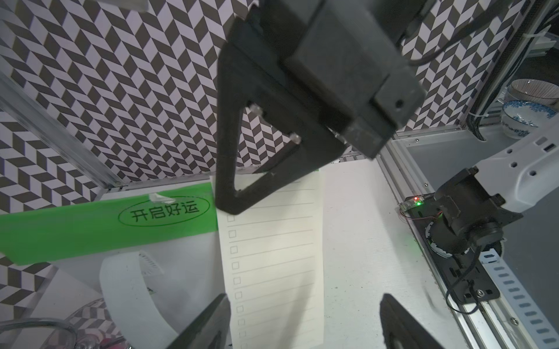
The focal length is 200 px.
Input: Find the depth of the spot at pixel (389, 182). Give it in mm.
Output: 452
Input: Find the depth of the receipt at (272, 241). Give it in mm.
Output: 146
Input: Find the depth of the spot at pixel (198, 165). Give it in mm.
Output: 564
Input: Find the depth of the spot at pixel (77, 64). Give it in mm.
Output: 355
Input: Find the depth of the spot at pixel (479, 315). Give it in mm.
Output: 296
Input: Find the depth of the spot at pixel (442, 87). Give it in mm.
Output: 484
